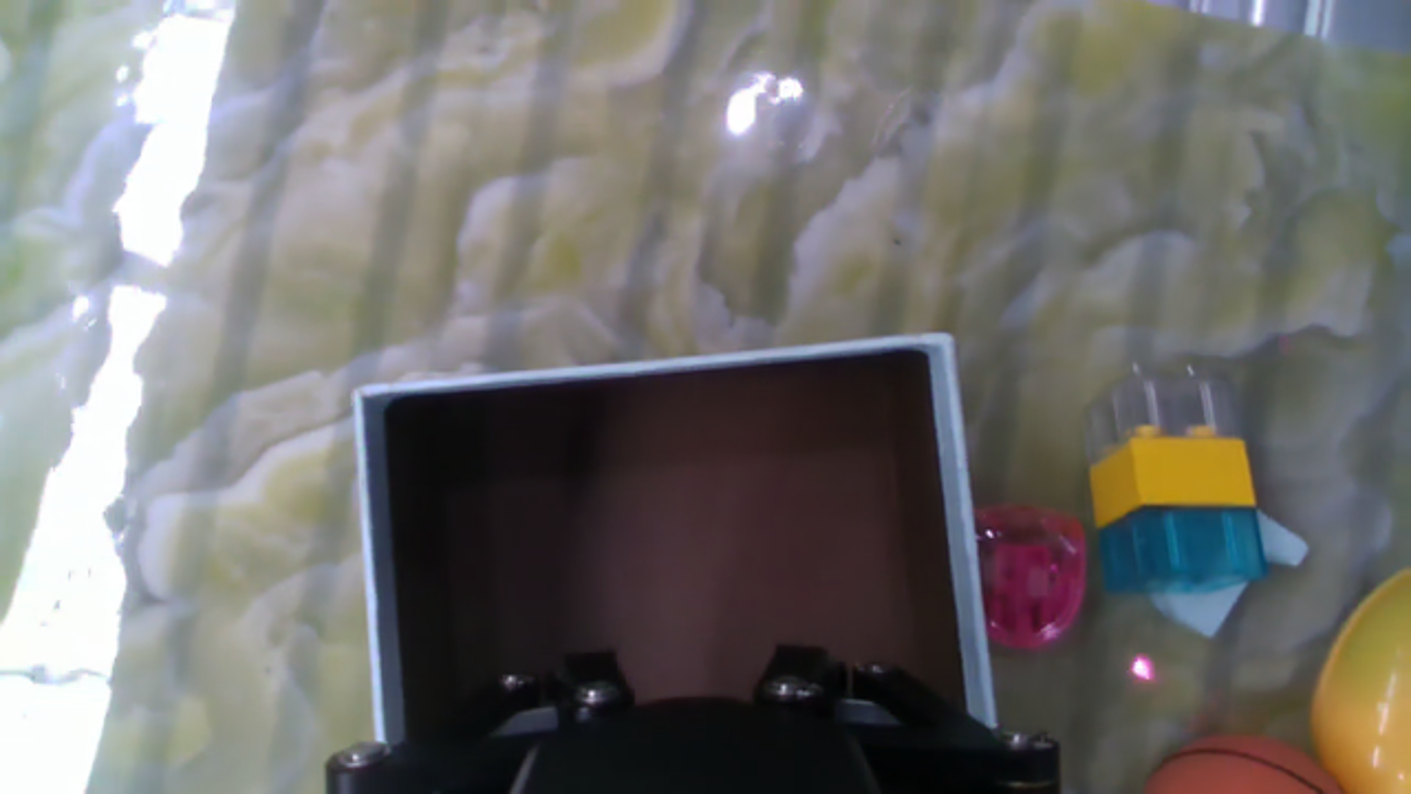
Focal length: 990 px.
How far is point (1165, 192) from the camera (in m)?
0.320
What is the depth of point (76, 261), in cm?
30.9
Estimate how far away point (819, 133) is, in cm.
31.8
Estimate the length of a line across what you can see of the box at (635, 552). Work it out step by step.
Actual size ≈ 15.0 cm
Opposite edges: (367, 571), (970, 529)
Size in the image = √((970 - 367)² + (571 - 529)²) = 604 px
